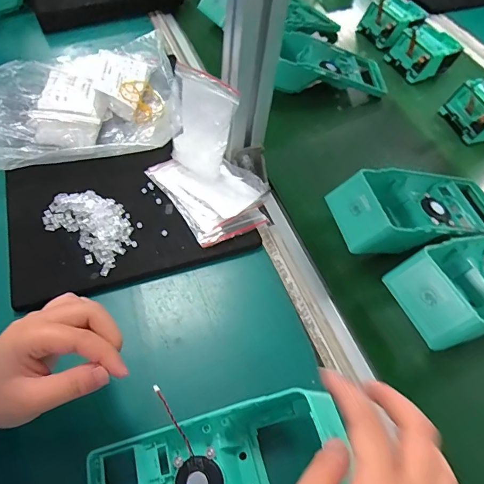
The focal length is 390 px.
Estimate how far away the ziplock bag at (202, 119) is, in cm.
41.3
